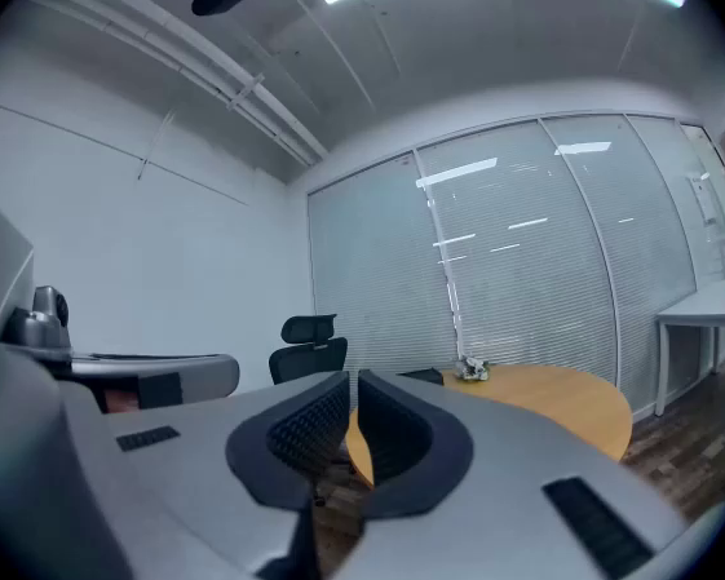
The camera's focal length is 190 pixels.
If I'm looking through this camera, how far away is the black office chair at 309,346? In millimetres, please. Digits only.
991
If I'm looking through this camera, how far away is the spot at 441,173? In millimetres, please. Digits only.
1259
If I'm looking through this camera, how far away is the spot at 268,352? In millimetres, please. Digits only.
1368
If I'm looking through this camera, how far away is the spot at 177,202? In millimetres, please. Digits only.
892
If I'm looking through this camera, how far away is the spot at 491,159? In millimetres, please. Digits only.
1108
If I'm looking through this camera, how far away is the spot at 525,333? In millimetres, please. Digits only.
997
